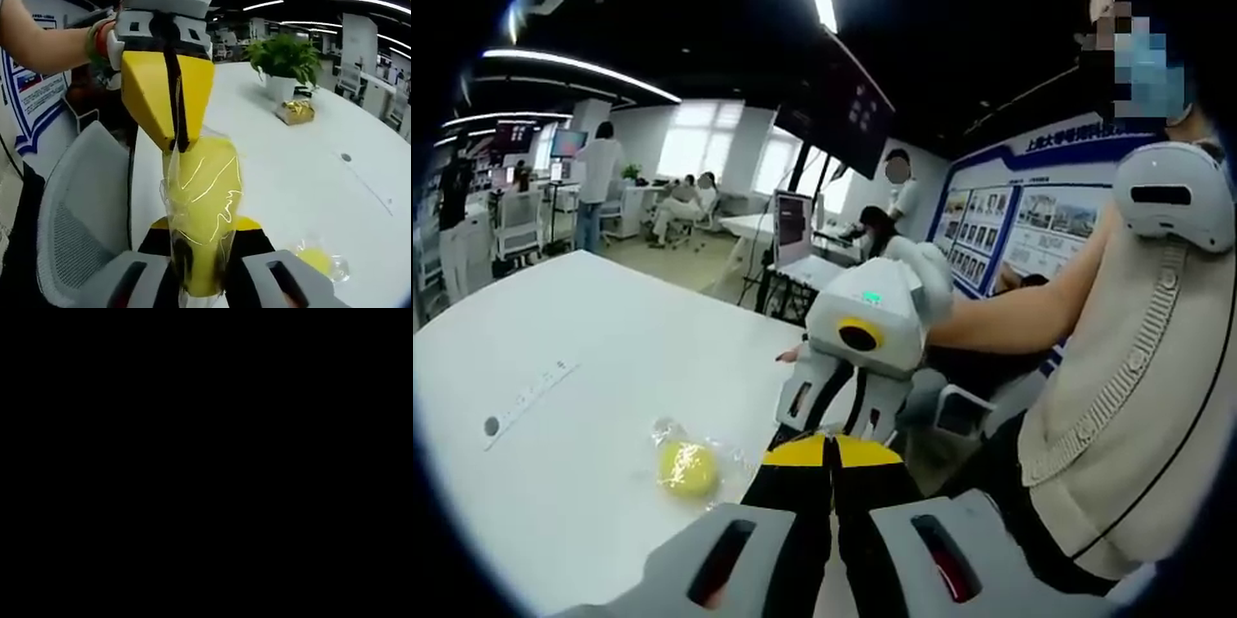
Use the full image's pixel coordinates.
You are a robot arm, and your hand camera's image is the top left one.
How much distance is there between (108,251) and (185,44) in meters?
0.332

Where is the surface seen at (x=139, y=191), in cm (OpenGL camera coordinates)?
(-16.0, -9.4, -37.0)

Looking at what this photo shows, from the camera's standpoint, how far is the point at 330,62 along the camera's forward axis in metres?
3.307

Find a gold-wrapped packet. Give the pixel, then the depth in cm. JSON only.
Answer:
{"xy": [294, 113], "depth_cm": 50.6}

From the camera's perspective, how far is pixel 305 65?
0.529 metres

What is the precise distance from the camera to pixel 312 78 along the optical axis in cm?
57.8

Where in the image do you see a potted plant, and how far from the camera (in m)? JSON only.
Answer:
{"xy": [287, 62], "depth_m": 0.538}

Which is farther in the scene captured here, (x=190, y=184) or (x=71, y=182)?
(x=71, y=182)

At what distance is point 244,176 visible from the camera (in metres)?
0.378

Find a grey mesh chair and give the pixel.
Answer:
(73,214)

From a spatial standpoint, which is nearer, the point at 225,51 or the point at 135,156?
the point at 135,156

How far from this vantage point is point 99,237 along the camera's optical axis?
231mm

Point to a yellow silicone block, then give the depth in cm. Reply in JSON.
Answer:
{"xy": [203, 190], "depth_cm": 7.2}

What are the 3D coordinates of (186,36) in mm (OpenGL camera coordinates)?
(-14, 81, -91)

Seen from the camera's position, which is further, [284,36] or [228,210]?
[284,36]

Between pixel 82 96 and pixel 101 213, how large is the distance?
189.0 cm

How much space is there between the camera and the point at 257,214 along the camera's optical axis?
0.296m

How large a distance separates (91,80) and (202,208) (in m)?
2.153

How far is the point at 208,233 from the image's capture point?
0.218 feet

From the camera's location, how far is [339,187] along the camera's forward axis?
0.298m

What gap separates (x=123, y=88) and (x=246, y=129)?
1.645 feet
